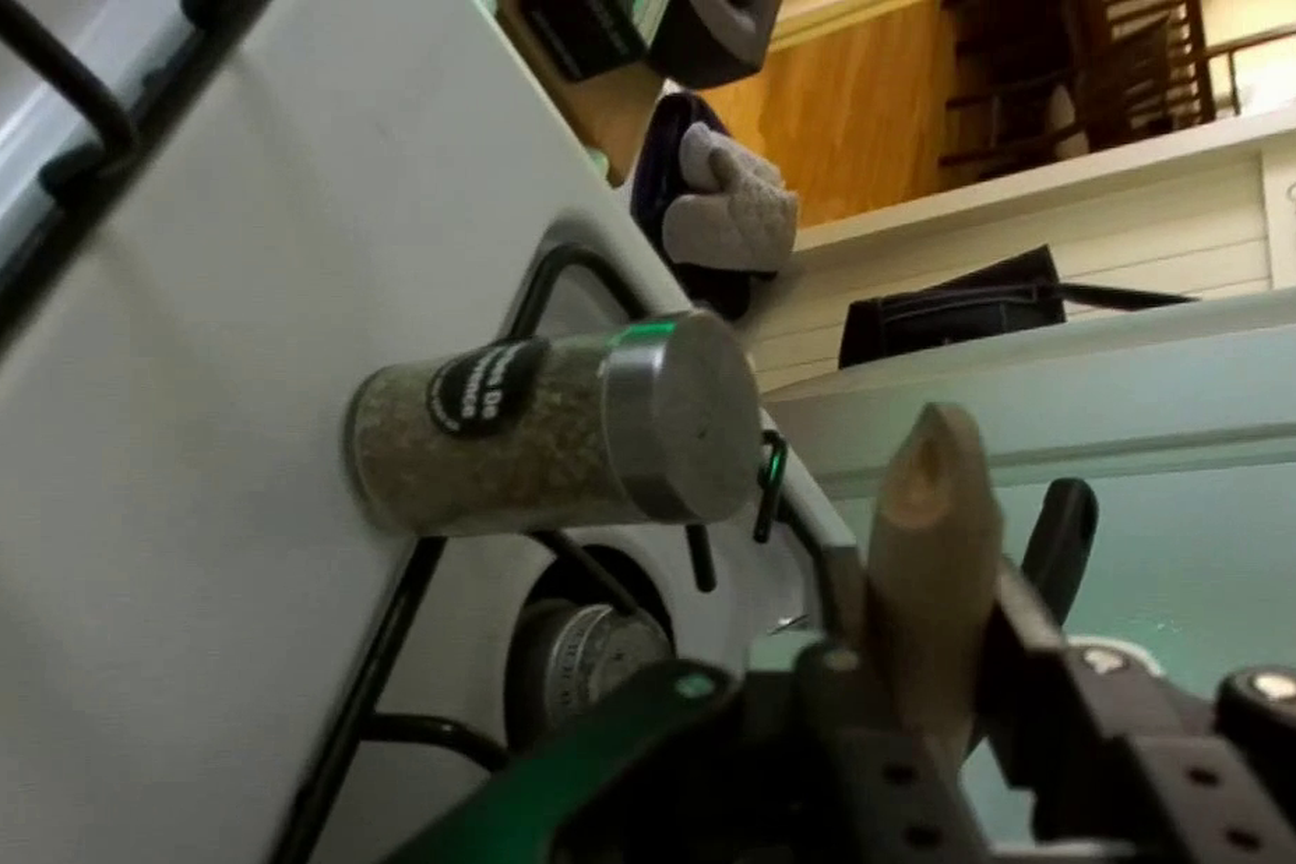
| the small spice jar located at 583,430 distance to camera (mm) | 206 |
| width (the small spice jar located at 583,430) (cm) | 4.1 |
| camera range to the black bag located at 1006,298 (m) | 1.492 |
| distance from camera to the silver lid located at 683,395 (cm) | 20.5 |
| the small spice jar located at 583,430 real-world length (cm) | 9.6 |
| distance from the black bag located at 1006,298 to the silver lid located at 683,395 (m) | 1.384 |
